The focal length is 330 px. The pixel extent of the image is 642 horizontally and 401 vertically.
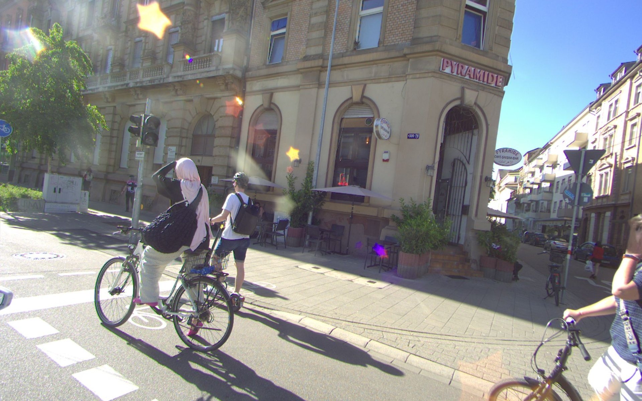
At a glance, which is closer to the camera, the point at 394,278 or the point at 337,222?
the point at 394,278

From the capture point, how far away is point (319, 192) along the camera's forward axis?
11179mm

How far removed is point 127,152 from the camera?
19180 millimetres

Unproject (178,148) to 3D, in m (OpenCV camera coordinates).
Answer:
(-6.95, -2.82, 15.92)

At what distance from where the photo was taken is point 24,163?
26.9 m

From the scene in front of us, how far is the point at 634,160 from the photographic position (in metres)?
25.7

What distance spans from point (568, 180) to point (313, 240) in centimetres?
4494

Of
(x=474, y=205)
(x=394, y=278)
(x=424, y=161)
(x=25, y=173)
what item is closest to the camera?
(x=394, y=278)

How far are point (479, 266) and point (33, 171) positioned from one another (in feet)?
105

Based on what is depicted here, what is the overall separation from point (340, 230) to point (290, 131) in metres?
4.23

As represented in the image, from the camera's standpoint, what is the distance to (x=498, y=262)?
9853 millimetres

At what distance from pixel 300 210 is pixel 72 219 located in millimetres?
7942

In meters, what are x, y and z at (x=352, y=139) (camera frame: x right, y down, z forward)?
(1.15, -2.52, 12.42)

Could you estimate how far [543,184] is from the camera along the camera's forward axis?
5441 cm

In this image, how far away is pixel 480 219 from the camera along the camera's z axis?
10468 millimetres

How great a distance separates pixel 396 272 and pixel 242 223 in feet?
17.6

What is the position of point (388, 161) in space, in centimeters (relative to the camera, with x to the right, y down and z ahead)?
(208, -146, 1041)

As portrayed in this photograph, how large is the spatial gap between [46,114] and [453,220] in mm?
15879

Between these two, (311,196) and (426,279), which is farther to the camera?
(311,196)

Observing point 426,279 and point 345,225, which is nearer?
point 426,279

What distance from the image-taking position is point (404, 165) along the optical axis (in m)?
10.00

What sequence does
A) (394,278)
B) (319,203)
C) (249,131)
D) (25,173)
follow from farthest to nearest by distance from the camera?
(25,173) > (249,131) > (319,203) > (394,278)

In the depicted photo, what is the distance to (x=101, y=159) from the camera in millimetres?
19745
